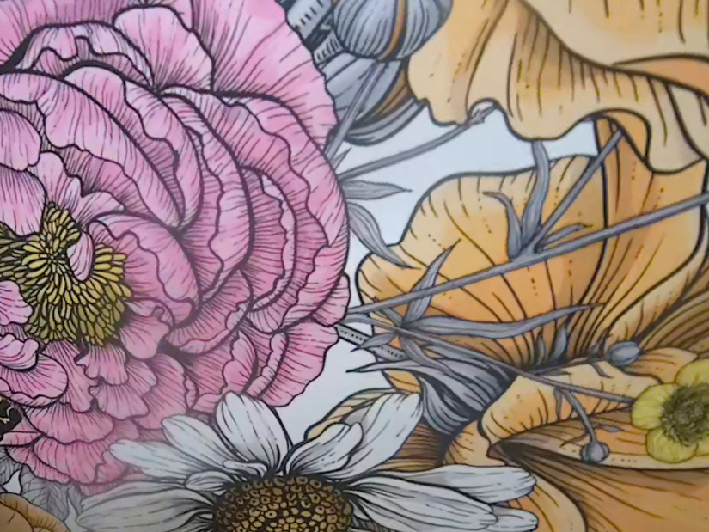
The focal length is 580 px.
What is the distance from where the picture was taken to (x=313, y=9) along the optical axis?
0.290 meters

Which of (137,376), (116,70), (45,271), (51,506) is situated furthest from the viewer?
(51,506)

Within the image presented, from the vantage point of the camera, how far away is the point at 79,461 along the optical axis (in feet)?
1.255

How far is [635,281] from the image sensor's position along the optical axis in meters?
0.350

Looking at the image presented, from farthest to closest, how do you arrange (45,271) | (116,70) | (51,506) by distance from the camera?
(51,506)
(45,271)
(116,70)

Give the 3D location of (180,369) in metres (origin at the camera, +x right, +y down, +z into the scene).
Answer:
(-0.113, 0.062, 0.358)

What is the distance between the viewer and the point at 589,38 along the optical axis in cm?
30.5

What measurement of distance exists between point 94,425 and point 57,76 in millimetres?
215

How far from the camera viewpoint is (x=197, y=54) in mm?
291

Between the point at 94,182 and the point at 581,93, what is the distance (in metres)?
0.242

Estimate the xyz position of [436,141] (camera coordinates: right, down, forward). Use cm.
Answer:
(3.4, -5.4, 31.6)

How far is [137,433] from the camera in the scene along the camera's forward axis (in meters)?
0.375

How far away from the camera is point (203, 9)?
28.5cm

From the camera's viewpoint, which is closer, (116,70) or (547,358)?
(116,70)

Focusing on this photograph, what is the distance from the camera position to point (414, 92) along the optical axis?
1.006 ft

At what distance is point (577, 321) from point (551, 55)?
5.16 inches

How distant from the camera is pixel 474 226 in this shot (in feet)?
1.094

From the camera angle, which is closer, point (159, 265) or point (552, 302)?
point (159, 265)

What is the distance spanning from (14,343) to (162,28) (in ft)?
0.687

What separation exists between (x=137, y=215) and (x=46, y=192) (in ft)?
0.178

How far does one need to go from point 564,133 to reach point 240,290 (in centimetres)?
17.5

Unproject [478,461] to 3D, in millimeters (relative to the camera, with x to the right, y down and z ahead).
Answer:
(76, 119, 391)

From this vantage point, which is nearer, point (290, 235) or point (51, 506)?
point (290, 235)
